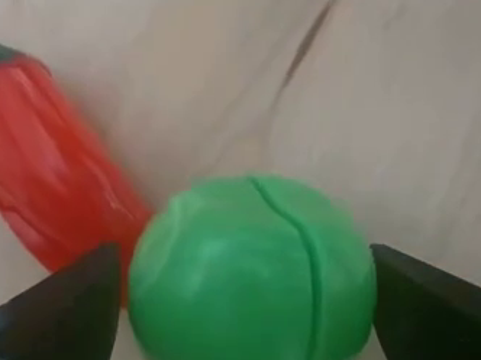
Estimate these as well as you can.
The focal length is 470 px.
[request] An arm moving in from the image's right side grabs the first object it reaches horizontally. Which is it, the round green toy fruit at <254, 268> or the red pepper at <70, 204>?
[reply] The round green toy fruit.
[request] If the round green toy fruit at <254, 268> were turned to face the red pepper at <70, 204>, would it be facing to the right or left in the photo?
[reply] Left.
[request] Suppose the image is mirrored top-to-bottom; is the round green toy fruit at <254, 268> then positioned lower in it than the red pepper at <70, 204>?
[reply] No.
